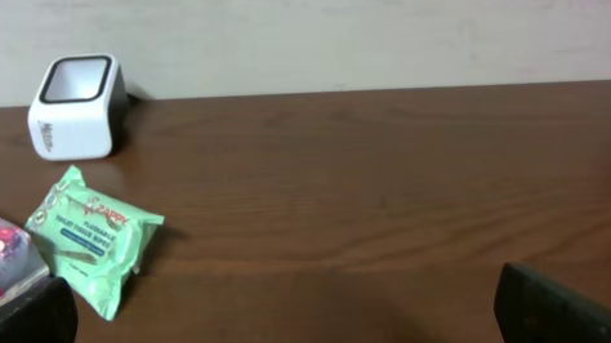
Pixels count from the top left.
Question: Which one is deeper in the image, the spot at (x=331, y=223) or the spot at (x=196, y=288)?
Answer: the spot at (x=331, y=223)

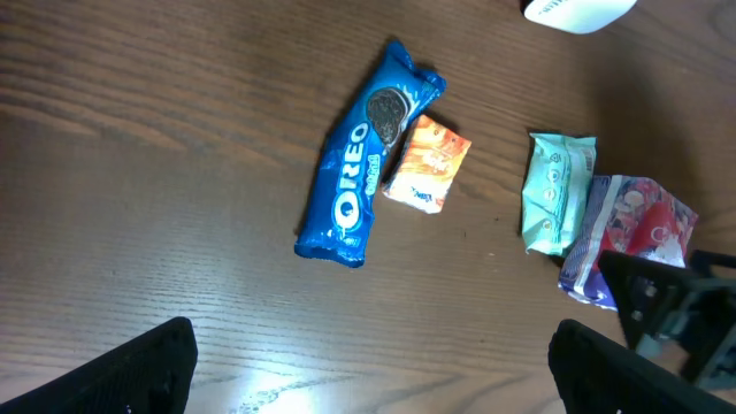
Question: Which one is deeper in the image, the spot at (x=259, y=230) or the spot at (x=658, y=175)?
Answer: the spot at (x=658, y=175)

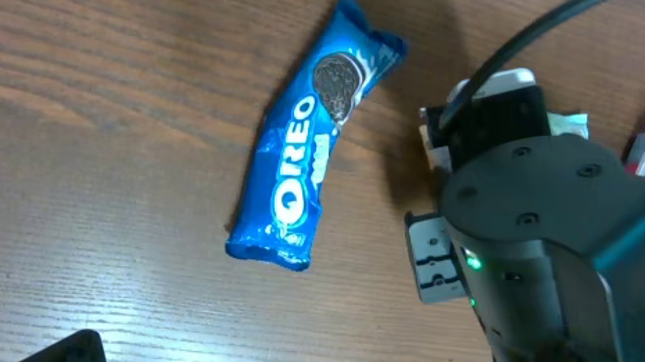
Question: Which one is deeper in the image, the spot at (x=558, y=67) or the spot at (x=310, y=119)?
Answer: the spot at (x=558, y=67)

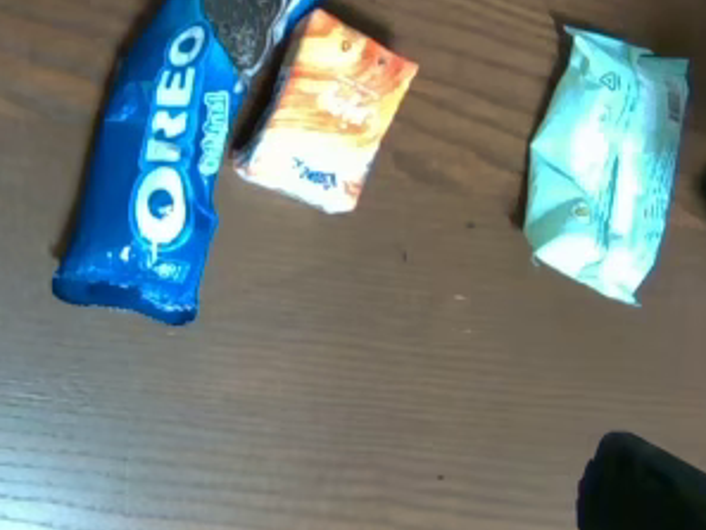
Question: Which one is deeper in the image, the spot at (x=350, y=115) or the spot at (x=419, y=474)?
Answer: the spot at (x=419, y=474)

